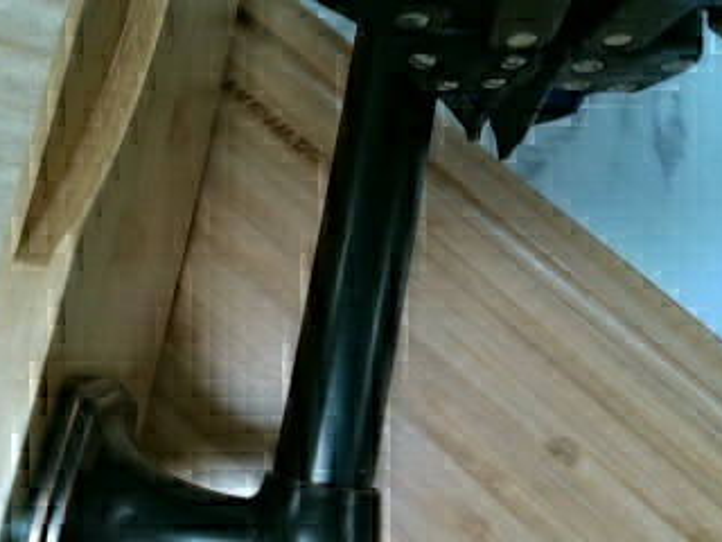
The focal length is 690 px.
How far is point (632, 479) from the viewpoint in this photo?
0.22 metres

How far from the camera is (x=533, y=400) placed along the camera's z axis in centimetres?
22.3

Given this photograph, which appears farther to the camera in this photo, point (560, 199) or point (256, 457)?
point (560, 199)

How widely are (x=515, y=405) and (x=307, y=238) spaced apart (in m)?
0.09

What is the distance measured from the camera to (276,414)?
0.705 ft

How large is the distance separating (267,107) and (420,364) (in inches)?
3.88

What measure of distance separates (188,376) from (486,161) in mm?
120

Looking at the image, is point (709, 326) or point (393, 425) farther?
point (709, 326)

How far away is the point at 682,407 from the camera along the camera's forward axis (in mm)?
229

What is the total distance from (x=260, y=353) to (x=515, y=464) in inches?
3.42

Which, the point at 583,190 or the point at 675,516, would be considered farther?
the point at 583,190

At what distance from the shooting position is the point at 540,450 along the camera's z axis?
0.22 metres

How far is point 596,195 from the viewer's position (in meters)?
0.25

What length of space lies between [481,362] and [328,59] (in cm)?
11.4

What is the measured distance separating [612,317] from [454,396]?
0.195 feet

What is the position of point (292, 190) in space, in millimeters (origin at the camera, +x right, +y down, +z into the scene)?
(-23, -26, 227)

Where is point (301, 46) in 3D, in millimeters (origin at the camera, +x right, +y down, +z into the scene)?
(-20, -77, 236)

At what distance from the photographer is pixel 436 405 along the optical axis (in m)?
0.22

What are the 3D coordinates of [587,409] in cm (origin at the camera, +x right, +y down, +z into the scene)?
(7.3, 4.5, 22.5)

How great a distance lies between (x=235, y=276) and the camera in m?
0.22

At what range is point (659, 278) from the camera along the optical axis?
9.80 inches
